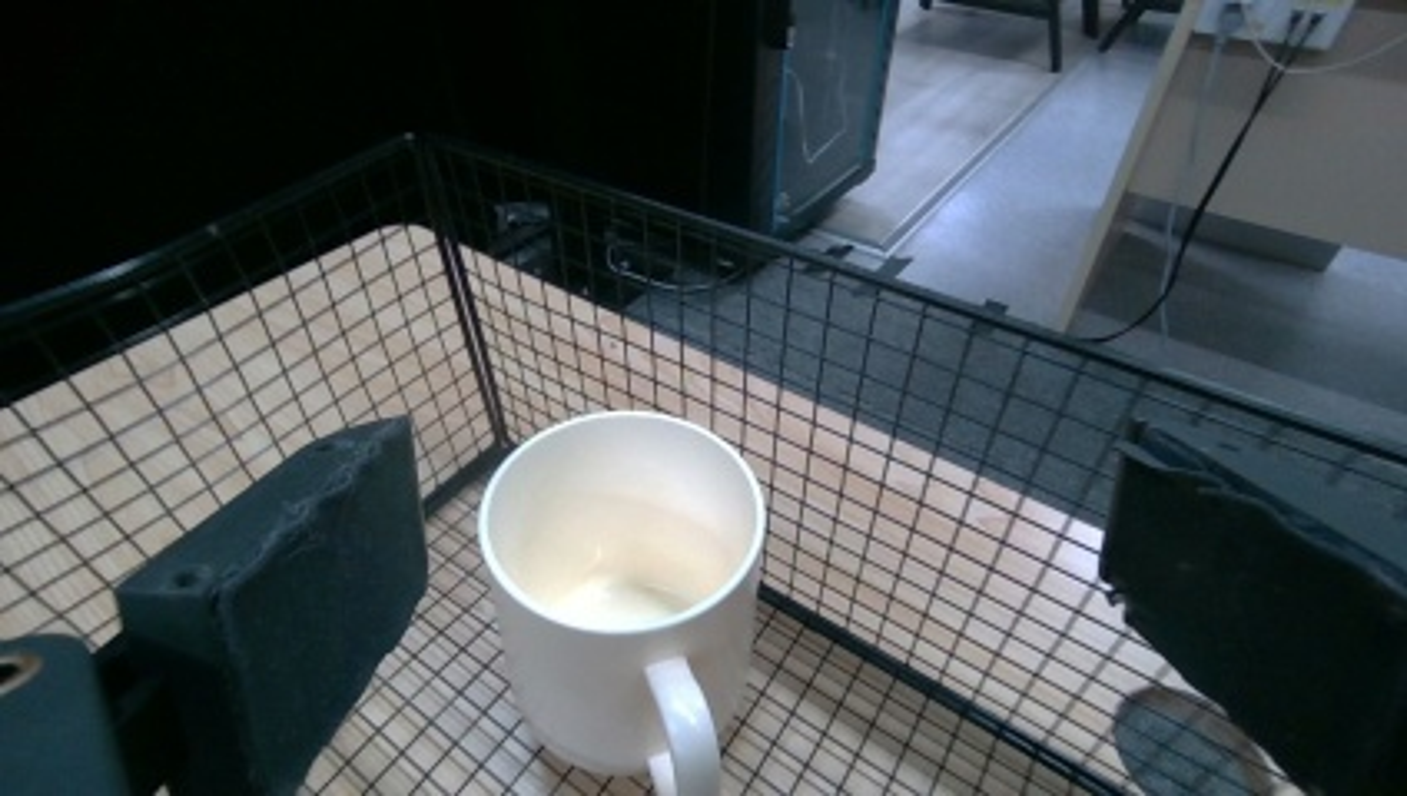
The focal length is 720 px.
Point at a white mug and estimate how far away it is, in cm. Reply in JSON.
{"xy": [622, 515], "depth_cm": 25.8}
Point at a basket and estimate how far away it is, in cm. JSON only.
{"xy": [452, 290], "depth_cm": 29.6}
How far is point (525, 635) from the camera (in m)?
0.187
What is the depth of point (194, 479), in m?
0.353
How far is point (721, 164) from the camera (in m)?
1.354
